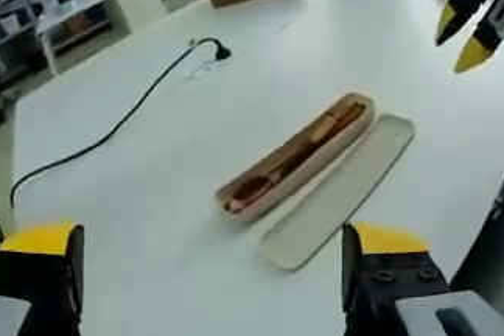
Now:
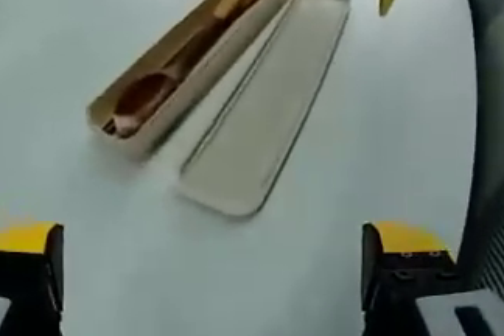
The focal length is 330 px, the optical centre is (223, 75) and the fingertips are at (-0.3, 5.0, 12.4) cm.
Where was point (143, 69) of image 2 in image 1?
[256, 172]
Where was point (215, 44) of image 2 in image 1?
[309, 158]
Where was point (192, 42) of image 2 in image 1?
[291, 157]
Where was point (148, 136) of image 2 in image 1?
[248, 215]
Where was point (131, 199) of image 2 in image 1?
[231, 257]
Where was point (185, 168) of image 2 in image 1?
[266, 237]
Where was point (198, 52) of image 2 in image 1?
[294, 163]
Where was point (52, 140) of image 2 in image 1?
[188, 209]
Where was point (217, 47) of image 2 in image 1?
[310, 159]
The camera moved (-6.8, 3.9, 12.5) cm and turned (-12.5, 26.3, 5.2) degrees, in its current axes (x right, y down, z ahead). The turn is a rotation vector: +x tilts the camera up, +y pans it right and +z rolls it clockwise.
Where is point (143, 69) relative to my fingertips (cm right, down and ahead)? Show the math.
In image 1: (256, 172)
Lens distortion: too large to triangulate
Depth ≈ 24.5 cm
Right of the camera ≈ -6.1 cm
Down from the camera ≈ -0.5 cm
Offset = (right, down, depth) - fingertips = (-6.1, -0.5, 24.5) - (-0.3, 5.0, 12.4) = (-5.8, -5.5, 12.1) cm
Between the fingers? no
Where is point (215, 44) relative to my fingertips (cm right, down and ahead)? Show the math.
In image 1: (309, 158)
Lens distortion: too large to triangulate
Depth ≈ 26.3 cm
Right of the camera = (x - centre x) × depth / focal length = (215 - 223) × 26.3 / 330 = -0.6 cm
Down from the camera = (y - centre y) × depth / focal length = (44 - 75) × 26.3 / 330 = -2.5 cm
Offset = (right, down, depth) - fingertips = (-0.6, -2.5, 26.3) - (-0.3, 5.0, 12.4) = (-0.3, -7.5, 13.9) cm
Between the fingers? no
